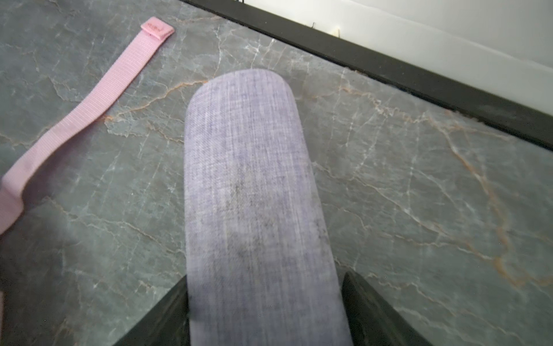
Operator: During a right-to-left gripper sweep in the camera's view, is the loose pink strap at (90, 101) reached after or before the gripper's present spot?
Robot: After.
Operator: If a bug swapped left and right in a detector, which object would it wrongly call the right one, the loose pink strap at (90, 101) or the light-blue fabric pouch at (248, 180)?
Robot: The loose pink strap.
